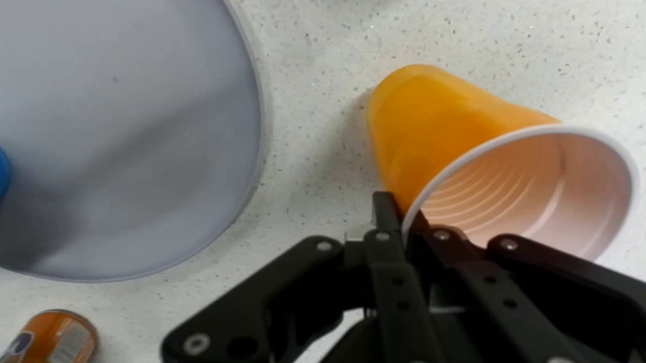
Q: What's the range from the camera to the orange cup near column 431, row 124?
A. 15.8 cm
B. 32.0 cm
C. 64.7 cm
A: A
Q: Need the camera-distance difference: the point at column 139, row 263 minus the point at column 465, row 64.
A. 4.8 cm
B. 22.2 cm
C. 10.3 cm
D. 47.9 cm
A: A
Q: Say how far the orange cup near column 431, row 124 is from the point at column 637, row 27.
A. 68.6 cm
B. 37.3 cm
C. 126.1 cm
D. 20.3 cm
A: D
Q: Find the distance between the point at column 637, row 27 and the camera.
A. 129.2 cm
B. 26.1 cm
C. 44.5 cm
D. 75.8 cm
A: B
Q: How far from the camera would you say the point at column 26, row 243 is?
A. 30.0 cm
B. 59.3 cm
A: A
